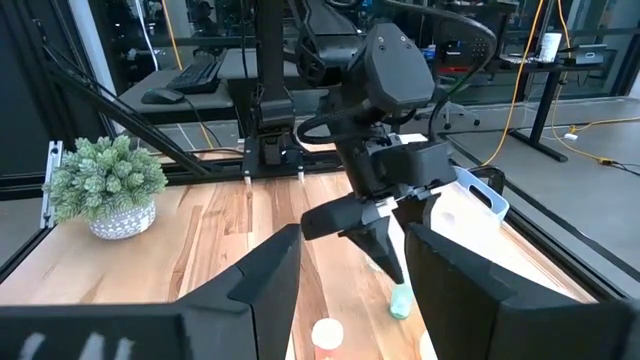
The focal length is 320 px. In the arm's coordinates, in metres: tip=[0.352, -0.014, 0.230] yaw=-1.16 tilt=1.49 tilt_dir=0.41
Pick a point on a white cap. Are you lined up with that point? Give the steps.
White cap: pixel (327, 333)
Going straight down, the gripper lands: below the picture
Gap right in the picture ≈ -0.012 m
Gap up in the picture ≈ 0.095 m
Picture right, in the arm's axes = (cos(yaw), sin(yaw)) = (cos(-1.16), sin(-1.16)) = (0.399, -0.917)
Picture up, in the arm's axes = (-sin(yaw), cos(yaw)) = (0.917, 0.399)
Move = gap right · picture right + gap up · picture up = -0.012 · (0.399, -0.917) + 0.095 · (0.917, 0.399) = (0.082, 0.049) m
Goal = tip + move = (0.352, -0.014) + (0.082, 0.049) = (0.434, 0.035) m
Distance to move = √(0.082² + 0.049²) = 0.096 m
Lined up (within 0.02 m)? 0.096 ≥ 0.02, so no
